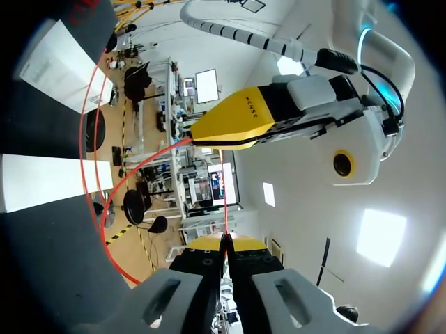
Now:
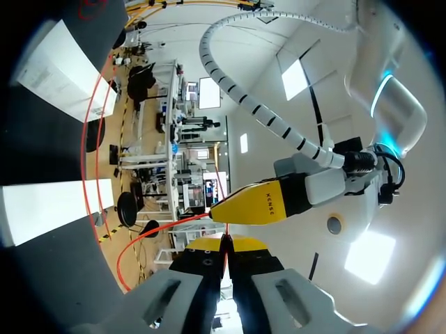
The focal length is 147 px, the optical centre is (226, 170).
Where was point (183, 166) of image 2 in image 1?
[188, 162]
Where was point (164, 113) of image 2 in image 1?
[163, 112]
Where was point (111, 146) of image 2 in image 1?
[114, 148]
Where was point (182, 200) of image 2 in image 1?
[190, 195]
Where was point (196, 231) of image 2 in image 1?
[206, 226]
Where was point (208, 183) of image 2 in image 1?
[214, 175]
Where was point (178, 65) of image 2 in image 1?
[173, 63]
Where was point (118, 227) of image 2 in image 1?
[127, 228]
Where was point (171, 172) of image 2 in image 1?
[175, 167]
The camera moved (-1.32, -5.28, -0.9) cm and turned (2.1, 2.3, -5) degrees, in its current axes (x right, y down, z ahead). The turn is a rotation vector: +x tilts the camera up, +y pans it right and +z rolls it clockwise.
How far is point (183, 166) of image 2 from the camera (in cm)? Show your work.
Same point in image 1: (188, 162)
Lens distortion: small
With the camera's turn undone = (188, 162) rotated by (-2.1, -2.3, 5) degrees = (182, 164)
Shift in y = 164 - 166 = -2 px, too small to triangulate
Estimated depth: about 325.2 cm
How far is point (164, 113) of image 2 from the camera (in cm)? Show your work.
Same point in image 1: (163, 112)
Lens distortion: too large to triangulate
Estimated depth: about 350.7 cm
